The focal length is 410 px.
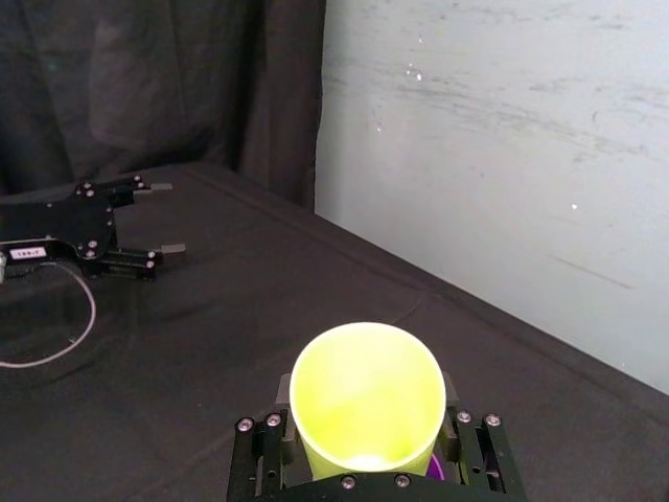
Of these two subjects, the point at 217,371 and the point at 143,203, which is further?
the point at 143,203

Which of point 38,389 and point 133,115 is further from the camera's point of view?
point 133,115

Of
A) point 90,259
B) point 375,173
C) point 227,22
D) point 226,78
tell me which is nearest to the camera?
point 90,259

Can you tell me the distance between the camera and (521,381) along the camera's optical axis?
36.1 centimetres

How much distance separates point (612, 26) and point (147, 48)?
0.663 meters

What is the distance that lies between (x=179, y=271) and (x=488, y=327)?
352 millimetres

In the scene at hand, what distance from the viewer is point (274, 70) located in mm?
765

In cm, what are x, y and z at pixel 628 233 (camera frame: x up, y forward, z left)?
(3.3, 55.9, -39.8)

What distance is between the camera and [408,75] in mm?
741

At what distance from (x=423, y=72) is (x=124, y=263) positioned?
1.986 feet

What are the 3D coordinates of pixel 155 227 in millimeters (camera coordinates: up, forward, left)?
(42, 572, 256)

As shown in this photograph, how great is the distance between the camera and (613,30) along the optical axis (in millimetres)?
502

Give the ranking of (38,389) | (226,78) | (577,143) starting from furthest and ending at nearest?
(226,78) → (577,143) → (38,389)

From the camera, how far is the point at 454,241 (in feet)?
2.566

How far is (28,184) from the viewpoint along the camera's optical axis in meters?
0.676

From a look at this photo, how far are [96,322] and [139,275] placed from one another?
0.124 meters

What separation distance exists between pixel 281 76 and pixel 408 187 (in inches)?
12.62

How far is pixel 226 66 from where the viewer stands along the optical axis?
0.726m

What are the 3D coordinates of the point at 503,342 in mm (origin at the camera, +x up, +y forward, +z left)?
(-84, 404, -162)

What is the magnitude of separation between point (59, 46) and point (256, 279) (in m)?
0.492

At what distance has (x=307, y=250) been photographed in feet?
1.768

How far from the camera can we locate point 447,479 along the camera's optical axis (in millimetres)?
274

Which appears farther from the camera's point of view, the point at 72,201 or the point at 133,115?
the point at 133,115
